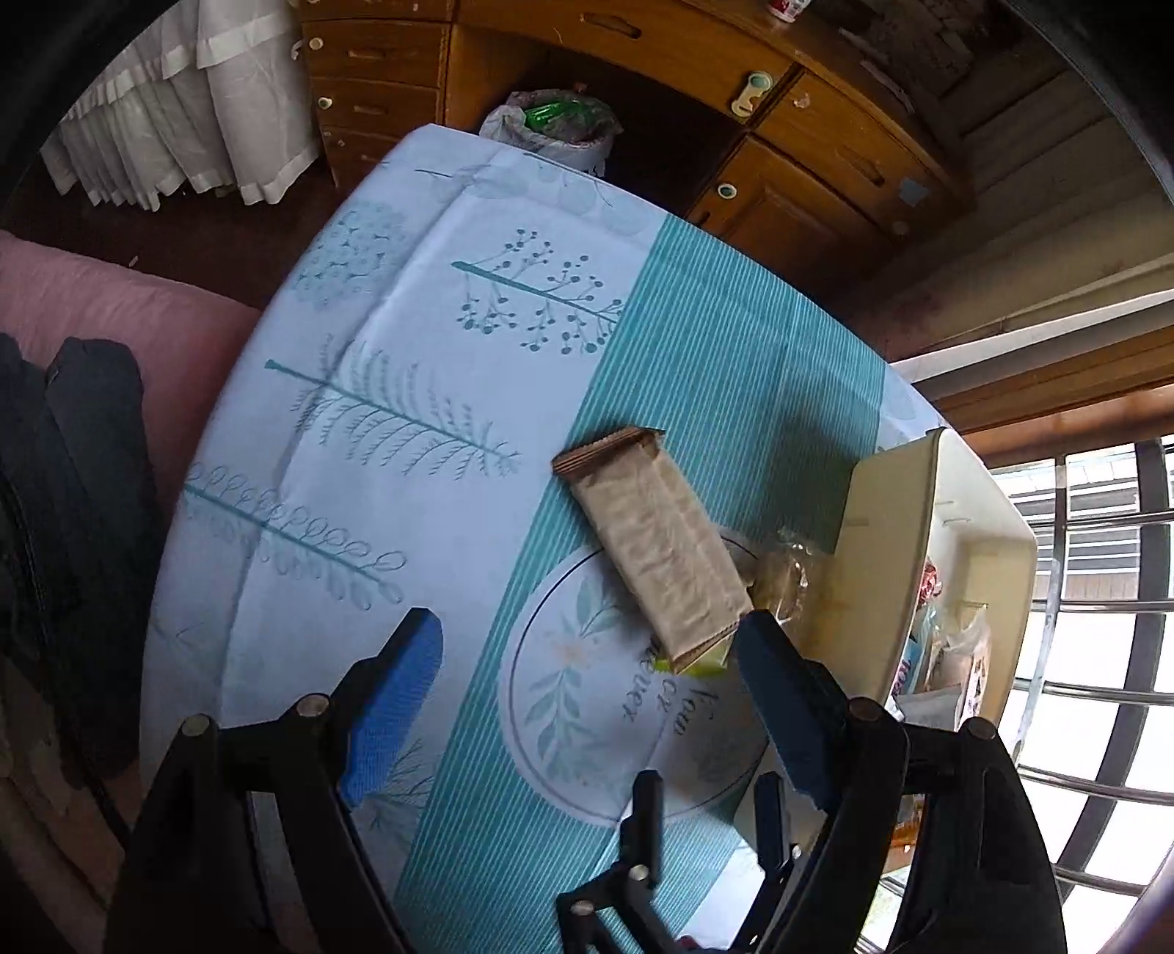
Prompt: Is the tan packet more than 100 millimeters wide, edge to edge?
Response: no

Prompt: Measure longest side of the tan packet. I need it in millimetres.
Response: The estimate for the length of the tan packet is 126 millimeters.

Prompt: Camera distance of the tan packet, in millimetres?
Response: The camera sees the tan packet at a depth of 232 millimeters.

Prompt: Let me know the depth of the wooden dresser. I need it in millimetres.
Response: The depth at the wooden dresser is 465 millimeters.

